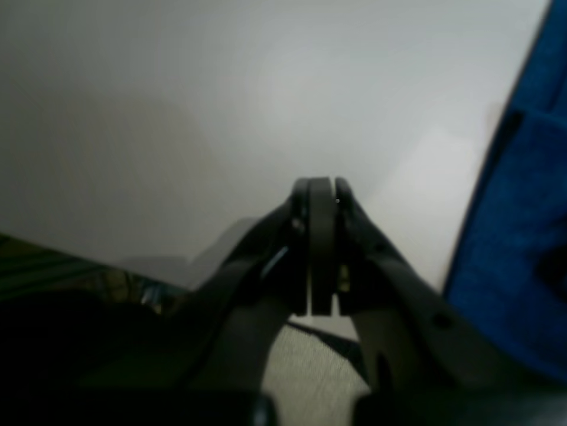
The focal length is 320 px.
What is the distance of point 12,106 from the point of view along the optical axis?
219mm

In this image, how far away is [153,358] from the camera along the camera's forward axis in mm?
57

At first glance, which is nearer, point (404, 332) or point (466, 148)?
point (404, 332)

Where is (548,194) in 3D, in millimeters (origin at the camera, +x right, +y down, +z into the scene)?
(137, -10, 152)

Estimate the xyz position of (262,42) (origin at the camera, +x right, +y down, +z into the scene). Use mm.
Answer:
(-11, -98, 187)

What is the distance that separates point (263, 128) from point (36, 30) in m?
0.160

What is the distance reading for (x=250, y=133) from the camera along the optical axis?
0.187 meters

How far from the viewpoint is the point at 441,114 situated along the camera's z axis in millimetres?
167

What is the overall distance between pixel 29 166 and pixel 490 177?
27.2cm

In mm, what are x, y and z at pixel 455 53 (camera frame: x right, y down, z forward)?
(93, -87, 166)

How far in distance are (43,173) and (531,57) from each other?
290mm

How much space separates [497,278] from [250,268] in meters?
0.145

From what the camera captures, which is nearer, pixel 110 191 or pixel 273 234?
pixel 273 234

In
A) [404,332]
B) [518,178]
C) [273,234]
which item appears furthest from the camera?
[518,178]

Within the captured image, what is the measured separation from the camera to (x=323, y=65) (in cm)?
18.0

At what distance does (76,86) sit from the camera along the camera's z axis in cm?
21.0

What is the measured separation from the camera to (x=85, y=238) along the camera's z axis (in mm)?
206

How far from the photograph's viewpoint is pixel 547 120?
5.82 inches

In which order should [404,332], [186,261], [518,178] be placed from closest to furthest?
[404,332] < [518,178] < [186,261]

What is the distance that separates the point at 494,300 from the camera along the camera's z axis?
6.20 inches

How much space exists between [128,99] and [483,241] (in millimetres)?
218

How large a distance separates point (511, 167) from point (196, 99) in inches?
7.03

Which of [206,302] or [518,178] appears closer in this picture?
[206,302]
